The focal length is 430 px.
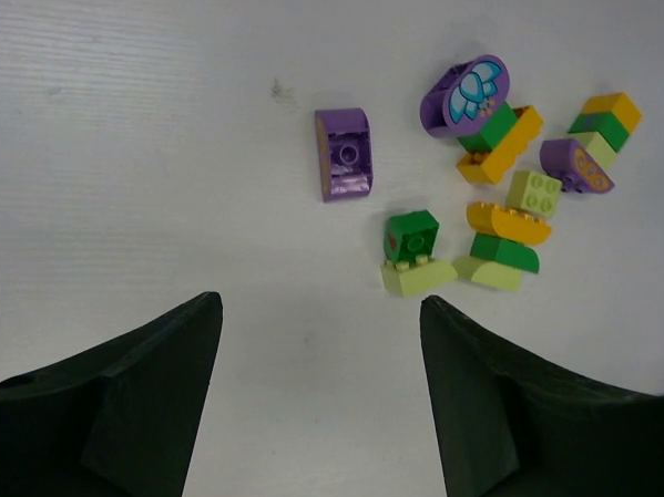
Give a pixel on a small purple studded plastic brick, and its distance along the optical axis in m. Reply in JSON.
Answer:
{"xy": [345, 154], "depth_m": 0.294}

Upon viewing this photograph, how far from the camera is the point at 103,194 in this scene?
0.862ft

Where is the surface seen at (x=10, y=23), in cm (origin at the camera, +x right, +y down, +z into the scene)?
(-17.4, -12.2, 23.5)

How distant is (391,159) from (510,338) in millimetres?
200

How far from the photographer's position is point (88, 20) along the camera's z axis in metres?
0.246

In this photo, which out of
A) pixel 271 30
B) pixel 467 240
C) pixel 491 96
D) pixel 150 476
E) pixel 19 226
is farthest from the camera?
pixel 467 240

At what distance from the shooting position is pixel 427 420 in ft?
1.227

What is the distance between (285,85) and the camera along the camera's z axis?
28.8 cm

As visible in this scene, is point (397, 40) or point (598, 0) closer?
point (397, 40)

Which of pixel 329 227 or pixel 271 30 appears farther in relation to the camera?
pixel 329 227

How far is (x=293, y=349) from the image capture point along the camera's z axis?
0.321 metres

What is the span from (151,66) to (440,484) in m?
0.409

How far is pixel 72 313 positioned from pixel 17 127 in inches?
4.45

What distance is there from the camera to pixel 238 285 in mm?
300

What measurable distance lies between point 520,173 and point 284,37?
0.699 feet

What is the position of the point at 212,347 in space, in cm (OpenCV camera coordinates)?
(-3.9, 3.3, 14.2)

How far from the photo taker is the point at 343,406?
0.344m

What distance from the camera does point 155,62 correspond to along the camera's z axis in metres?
0.261
